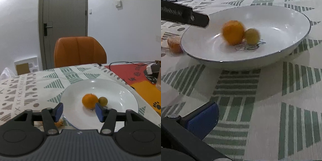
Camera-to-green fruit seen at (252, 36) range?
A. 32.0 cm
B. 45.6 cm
A

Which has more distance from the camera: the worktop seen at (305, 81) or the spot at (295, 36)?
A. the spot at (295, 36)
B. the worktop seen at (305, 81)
A

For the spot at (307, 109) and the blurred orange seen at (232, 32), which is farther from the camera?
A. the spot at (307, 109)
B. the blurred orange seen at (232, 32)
B

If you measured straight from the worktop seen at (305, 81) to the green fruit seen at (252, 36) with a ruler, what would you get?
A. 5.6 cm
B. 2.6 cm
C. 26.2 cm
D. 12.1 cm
D

